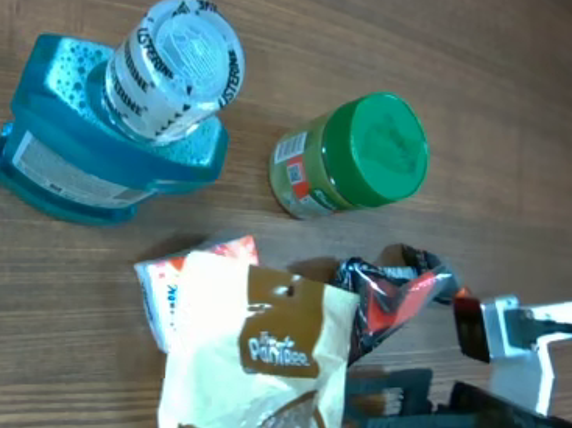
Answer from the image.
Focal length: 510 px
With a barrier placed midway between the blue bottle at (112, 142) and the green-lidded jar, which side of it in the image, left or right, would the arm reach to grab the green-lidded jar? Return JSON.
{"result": "right"}

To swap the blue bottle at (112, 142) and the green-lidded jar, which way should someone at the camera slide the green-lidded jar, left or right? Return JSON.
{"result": "left"}

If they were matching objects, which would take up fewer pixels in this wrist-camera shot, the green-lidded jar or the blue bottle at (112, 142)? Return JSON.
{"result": "the green-lidded jar"}

